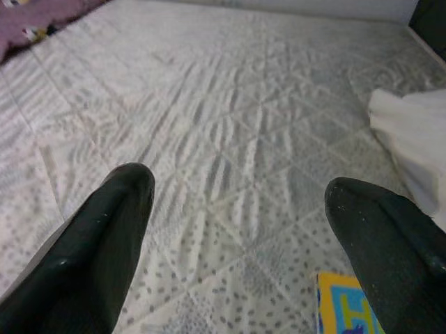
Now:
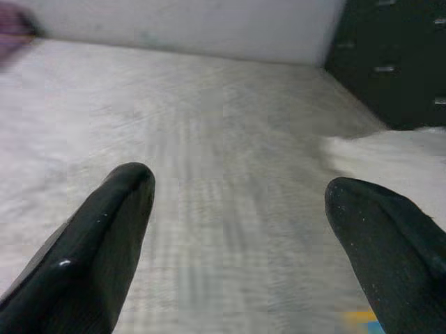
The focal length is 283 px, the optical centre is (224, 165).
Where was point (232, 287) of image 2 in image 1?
[210, 222]
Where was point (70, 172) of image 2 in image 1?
[101, 105]
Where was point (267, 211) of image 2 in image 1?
[277, 161]
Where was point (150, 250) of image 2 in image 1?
hidden
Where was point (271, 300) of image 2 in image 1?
[246, 243]
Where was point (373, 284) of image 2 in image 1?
on the gripper
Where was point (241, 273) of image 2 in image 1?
[225, 212]
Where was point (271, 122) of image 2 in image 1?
[319, 77]
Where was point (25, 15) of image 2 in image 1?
out of view
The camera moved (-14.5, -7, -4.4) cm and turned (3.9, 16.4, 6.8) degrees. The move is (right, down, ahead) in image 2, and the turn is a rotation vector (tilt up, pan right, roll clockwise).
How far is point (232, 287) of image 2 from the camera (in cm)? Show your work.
Same point in image 1: (210, 222)
Lens distortion: small
With the camera's turn undone = (210, 222) rotated by (-3.9, -16.4, -6.8) degrees = (133, 253)
Parallax in x = 133 − 232 = -99 px
Pixels from centre = 133 − 224 = -91 px
Depth = (focal length × move right − pixels from centre × move ahead) ÷ parallax = (283 × (-14.5) − (-91) × (-4.4)) ÷ (-99) = (-4103.5 − 400.4) ÷ (-99) = -4503.9 ÷ (-99) = 45.5 cm
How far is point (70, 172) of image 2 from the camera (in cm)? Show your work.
Same point in image 1: (101, 105)
Lens distortion: small
With the camera's turn undone = (101, 105) rotated by (-3.9, -16.4, -6.8) degrees = (-17, 138)
Parallax in x = -17 − 70 = -87 px
Pixels from centre = -17 − 224 = -241 px
Depth = (focal length × move right − pixels from centre × move ahead) ÷ parallax = (283 × (-14.5) − (-241) × (-4.4)) ÷ (-87) = (-4103.5 − 1060.4) ÷ (-87) = -5163.9 ÷ (-87) = 59.4 cm
